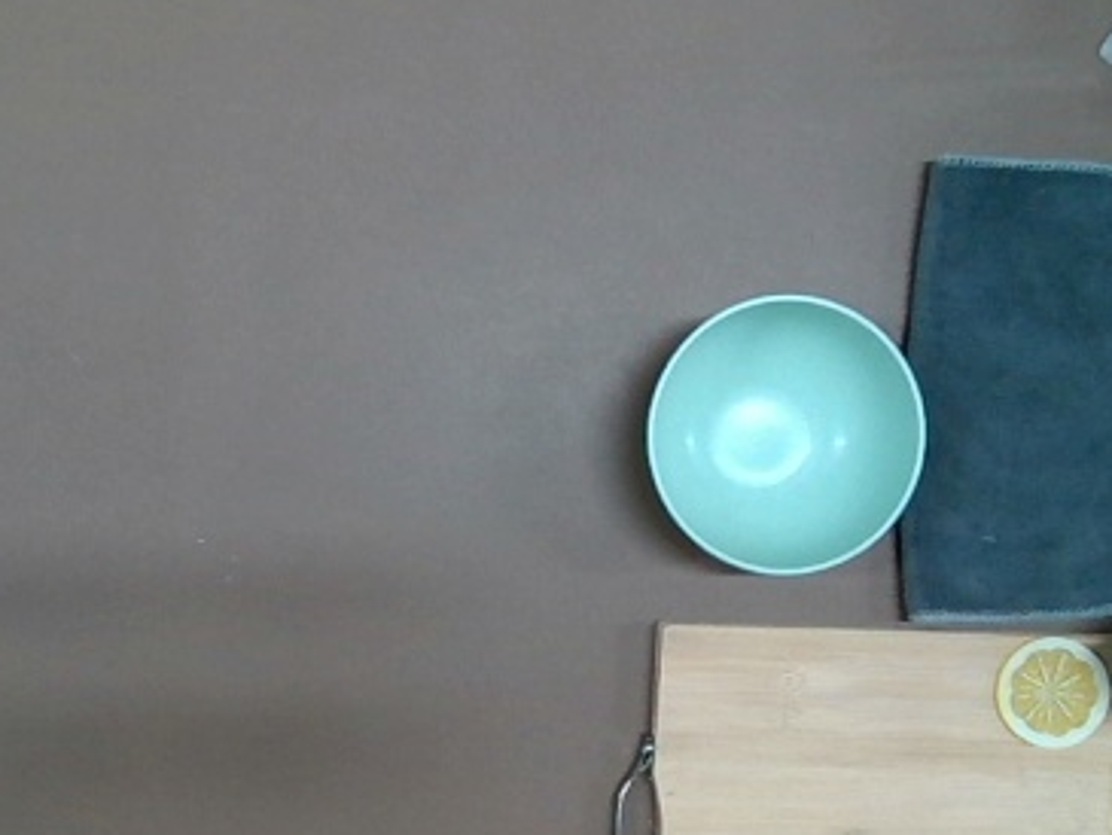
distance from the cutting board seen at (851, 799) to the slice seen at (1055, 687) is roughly 12.0 cm
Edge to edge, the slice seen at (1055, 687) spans 6.0 cm.
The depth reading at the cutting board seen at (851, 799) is 61.0 cm.
